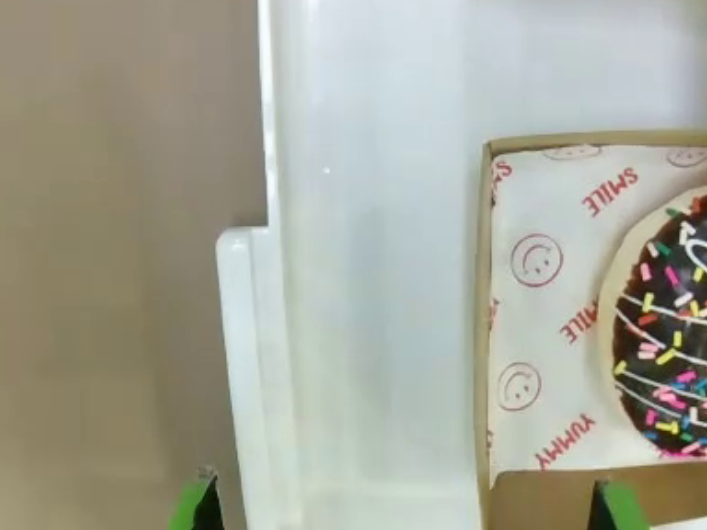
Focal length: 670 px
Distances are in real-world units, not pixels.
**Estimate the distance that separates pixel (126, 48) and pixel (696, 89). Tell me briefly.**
Roughly 19.1 centimeters.

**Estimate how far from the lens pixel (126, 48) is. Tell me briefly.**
About 20.4 centimeters.

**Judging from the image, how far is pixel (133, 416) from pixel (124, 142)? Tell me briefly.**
Straight line: 9.9 centimeters.

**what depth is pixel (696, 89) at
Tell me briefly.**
It's 20.2 centimeters away.

